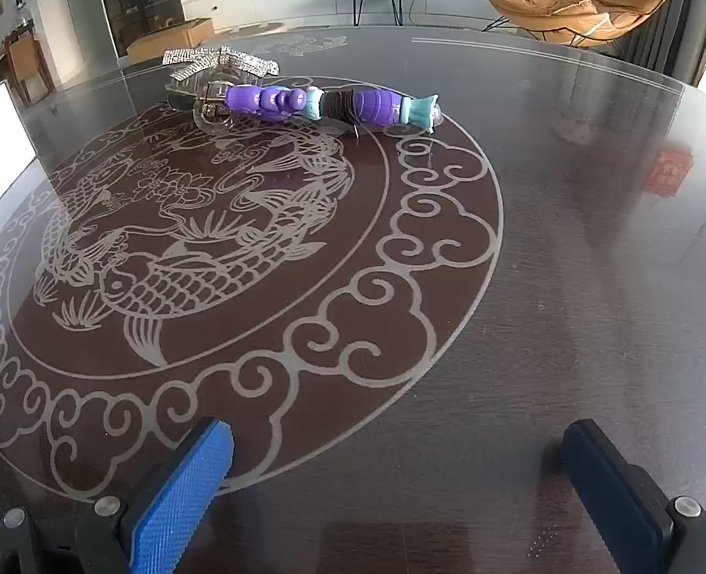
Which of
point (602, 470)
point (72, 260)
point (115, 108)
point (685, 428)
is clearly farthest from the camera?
point (115, 108)

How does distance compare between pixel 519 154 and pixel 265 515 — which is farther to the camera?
pixel 519 154

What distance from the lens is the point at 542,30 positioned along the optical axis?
4.237 ft

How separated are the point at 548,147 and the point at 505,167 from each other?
44 mm

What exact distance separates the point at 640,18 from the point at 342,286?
86.74 inches

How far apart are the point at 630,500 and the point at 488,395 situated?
0.06 metres

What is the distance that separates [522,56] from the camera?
0.33 m

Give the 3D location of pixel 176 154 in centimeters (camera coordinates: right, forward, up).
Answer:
(-12.2, 23.8, 9.1)

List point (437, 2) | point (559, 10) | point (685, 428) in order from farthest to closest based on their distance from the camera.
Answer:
point (437, 2), point (559, 10), point (685, 428)

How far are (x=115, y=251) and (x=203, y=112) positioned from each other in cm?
11.4

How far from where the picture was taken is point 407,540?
3.62 inches

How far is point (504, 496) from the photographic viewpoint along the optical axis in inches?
3.79

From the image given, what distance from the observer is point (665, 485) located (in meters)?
0.09

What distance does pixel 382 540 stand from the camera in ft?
0.30

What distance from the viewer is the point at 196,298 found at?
6.10 inches

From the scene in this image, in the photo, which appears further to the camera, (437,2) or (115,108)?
(437,2)

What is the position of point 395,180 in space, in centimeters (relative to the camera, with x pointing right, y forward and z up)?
(2.1, 19.3, 5.4)

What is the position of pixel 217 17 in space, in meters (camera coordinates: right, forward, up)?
(-1.075, 2.308, 2.028)

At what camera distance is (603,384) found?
11.4 cm

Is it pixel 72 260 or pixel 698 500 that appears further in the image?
pixel 72 260

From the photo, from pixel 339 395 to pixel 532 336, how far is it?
2.81 inches

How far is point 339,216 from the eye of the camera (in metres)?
0.18

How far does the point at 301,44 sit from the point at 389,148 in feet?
0.89
